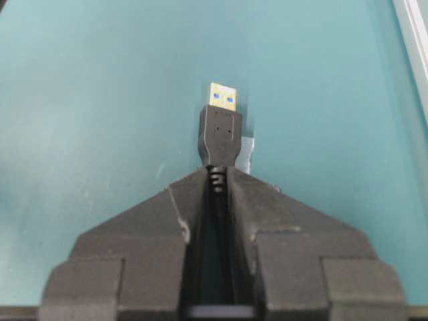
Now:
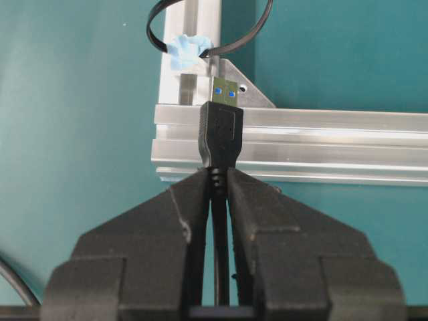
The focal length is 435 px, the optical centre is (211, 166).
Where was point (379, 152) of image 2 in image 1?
out of view
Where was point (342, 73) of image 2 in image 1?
out of view
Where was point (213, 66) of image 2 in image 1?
out of view
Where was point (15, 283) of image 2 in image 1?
out of view
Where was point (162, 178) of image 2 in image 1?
out of view
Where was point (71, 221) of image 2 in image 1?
out of view
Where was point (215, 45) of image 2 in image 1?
out of view
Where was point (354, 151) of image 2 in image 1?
out of view
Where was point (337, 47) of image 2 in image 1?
out of view
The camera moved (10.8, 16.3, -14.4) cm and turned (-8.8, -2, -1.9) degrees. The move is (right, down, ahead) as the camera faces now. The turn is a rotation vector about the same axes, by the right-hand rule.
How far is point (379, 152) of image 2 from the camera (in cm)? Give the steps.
Same point in image 1: out of view, so can't triangulate
Depth by eye ≈ 20.4 cm
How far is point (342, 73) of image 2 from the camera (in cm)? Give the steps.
Same point in image 1: out of view, so can't triangulate
Depth by eye ≈ 24.9 cm
